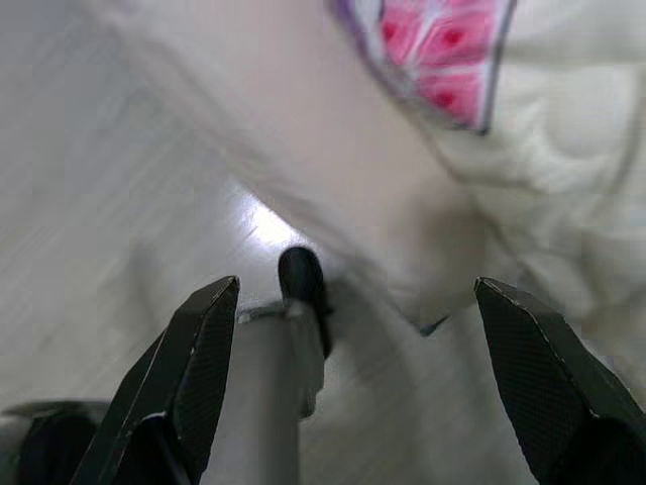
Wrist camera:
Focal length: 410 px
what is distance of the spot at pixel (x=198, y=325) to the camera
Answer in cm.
8.2 centimeters
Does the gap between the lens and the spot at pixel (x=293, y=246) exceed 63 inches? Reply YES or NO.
NO
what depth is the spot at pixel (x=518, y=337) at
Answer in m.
0.089 meters
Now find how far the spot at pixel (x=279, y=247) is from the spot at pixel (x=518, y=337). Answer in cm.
60.6 centimeters
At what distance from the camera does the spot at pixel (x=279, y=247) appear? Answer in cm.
68.4 centimeters
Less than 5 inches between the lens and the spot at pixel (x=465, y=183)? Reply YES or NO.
NO
